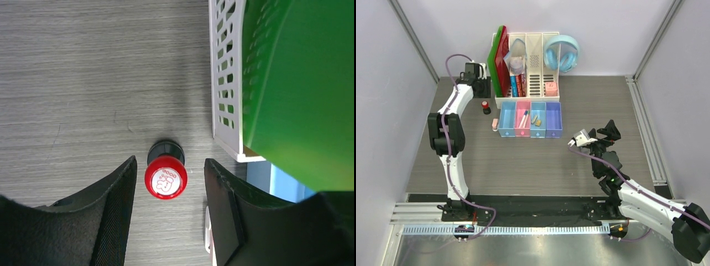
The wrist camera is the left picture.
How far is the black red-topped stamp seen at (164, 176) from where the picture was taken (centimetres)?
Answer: ~17.3 cm
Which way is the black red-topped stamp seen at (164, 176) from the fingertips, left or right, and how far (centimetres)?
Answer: 0.6 cm left
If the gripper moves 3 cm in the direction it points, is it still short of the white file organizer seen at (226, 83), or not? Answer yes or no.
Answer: yes
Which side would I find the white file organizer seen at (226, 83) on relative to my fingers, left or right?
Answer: right
